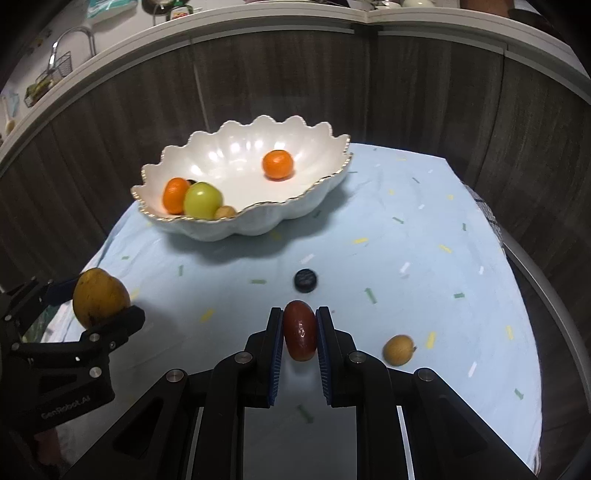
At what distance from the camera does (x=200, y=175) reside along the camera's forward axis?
329 mm

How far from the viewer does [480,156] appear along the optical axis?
0.956 ft

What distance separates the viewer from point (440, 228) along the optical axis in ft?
0.772

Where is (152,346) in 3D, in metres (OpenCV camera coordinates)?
(-0.132, 0.082, 0.162)

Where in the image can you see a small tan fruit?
(225,212)

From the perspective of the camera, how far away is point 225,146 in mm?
347

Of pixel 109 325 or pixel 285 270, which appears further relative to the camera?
pixel 285 270

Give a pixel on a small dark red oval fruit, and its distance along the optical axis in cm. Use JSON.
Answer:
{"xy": [300, 329], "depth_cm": 10.5}

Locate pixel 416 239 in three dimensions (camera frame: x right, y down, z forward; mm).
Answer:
(130, -17, 228)

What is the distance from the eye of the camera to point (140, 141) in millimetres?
386

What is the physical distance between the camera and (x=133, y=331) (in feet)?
0.390

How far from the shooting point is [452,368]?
0.133m

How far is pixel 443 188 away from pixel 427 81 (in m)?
0.267

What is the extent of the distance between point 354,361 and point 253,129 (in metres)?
0.390

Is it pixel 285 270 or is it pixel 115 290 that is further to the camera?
pixel 285 270

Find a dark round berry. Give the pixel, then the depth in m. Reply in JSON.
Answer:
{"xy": [305, 280], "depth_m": 0.194}

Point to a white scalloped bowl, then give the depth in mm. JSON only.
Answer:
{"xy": [258, 225], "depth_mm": 194}

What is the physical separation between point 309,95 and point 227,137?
0.274 metres

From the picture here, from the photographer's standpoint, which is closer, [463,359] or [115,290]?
[115,290]

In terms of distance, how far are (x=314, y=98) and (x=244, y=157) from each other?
297 millimetres

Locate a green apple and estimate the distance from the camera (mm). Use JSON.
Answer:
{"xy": [202, 200], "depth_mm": 227}

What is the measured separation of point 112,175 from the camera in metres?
0.399
